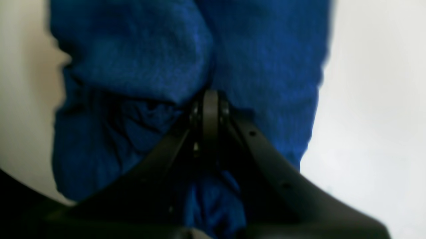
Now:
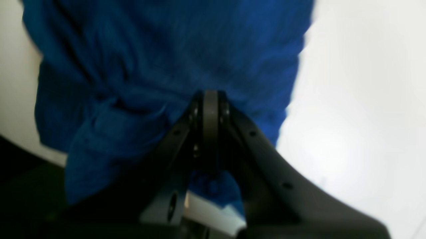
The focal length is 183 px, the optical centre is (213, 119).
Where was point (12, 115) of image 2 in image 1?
[21, 162]
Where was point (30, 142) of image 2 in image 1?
[40, 188]
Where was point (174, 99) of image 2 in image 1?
hidden
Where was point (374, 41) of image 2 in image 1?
[375, 69]
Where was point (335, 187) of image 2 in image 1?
hidden
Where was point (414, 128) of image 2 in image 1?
out of view
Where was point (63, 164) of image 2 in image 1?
hidden
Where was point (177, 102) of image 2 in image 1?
hidden
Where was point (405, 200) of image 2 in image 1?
out of view
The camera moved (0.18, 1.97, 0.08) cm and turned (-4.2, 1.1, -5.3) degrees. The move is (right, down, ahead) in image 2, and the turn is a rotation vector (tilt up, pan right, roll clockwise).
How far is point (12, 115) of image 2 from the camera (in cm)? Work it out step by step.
In image 1: (21, 162)
Lens distortion: too large to triangulate
Estimated depth ≈ 21.5 cm
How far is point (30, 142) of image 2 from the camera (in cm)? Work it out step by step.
In image 1: (40, 188)
Lens distortion: small
Without the rotation = (40, 188) rotated by (4.2, -1.1, 5.3) degrees = (32, 158)
Parallax in y = 158 - 142 = 16 px
Pixels from centre = 158 - 119 = 39 px
Depth = (focal length · move down - pixels from centre · move ahead) / parallax = (183 · 1.97 - 39 · 0.08) / 16 = (360.51 - 3.12) / 16 = 357.39 / 16 = 22.3 cm
